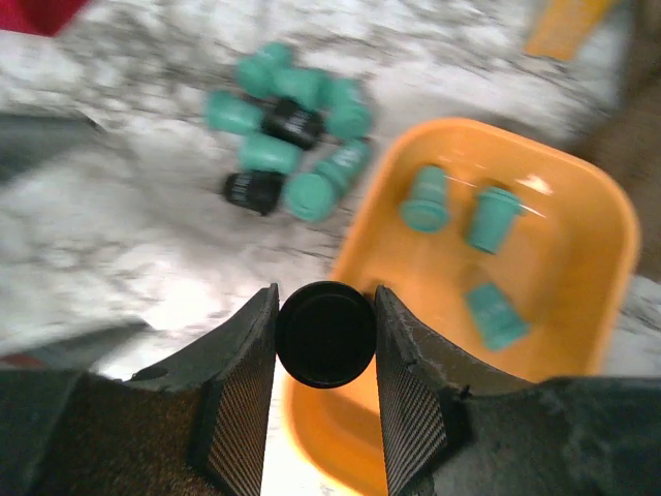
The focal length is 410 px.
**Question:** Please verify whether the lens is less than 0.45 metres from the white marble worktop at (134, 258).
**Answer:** Yes.

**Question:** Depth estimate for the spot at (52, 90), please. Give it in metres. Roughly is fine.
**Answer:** The camera is 0.38 metres from the spot at (52, 90).

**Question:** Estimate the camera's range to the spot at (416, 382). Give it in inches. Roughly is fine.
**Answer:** Roughly 3 inches from the viewpoint.

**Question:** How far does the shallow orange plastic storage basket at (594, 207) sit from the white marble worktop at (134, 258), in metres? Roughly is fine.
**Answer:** It's about 0.35 metres.

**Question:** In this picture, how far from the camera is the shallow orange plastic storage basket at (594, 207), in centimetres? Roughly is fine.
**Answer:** Close to 27 centimetres.

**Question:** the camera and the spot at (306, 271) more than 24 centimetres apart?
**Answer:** Yes.

